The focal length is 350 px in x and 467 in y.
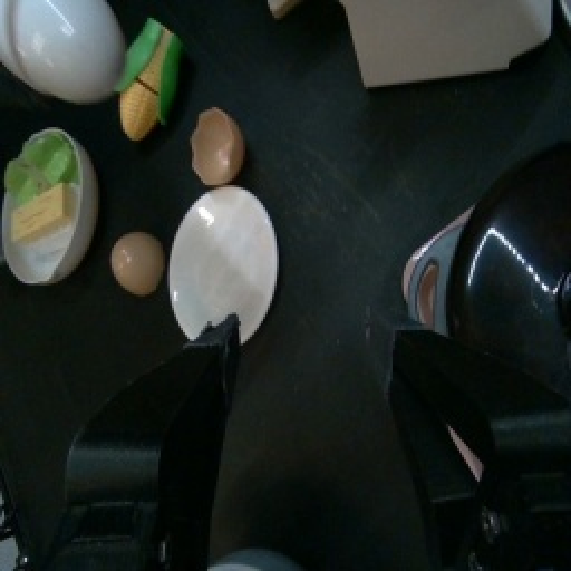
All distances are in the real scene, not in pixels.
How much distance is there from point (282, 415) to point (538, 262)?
17.5 centimetres

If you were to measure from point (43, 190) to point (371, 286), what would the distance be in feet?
1.044

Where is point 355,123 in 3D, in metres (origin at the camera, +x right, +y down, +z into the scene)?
(0.053, -0.091, 0.261)

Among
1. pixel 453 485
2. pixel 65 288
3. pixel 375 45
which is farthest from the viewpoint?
pixel 65 288

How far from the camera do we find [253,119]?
29.9 cm

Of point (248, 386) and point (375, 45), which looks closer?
point (375, 45)

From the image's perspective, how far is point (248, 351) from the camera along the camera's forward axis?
10.85 inches

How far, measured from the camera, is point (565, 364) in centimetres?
14.2

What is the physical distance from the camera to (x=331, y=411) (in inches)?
9.62

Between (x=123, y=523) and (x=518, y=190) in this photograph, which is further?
(x=518, y=190)

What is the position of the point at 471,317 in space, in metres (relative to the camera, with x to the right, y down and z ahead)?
(0.086, 0.011, 0.161)

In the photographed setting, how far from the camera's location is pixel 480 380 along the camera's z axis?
0.084 meters

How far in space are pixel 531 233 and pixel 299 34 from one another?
0.218 m

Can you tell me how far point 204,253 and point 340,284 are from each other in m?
0.117

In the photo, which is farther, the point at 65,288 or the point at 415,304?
the point at 65,288

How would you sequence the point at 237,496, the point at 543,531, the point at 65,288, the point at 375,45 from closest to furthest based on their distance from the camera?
the point at 543,531
the point at 375,45
the point at 237,496
the point at 65,288

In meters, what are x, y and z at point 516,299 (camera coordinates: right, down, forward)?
(0.102, 0.004, 0.153)

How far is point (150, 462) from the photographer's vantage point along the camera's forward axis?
7.0cm

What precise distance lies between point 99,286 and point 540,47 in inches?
15.41

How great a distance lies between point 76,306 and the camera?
0.364 m

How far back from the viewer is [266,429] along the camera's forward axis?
26.2cm

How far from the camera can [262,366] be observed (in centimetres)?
26.9
